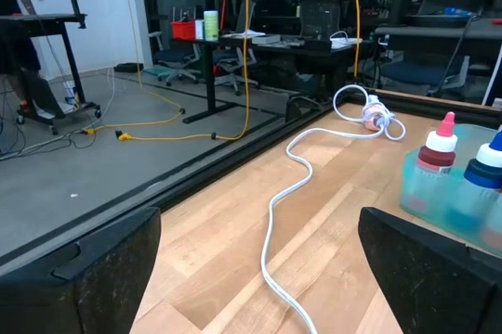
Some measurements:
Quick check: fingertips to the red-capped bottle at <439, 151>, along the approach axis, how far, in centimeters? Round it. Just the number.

21

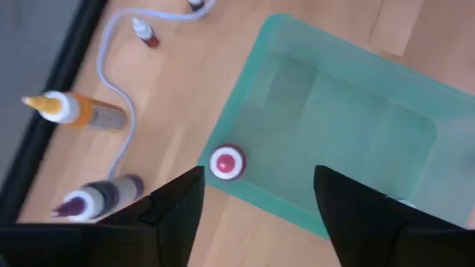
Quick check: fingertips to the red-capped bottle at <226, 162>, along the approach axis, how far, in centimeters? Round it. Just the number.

8

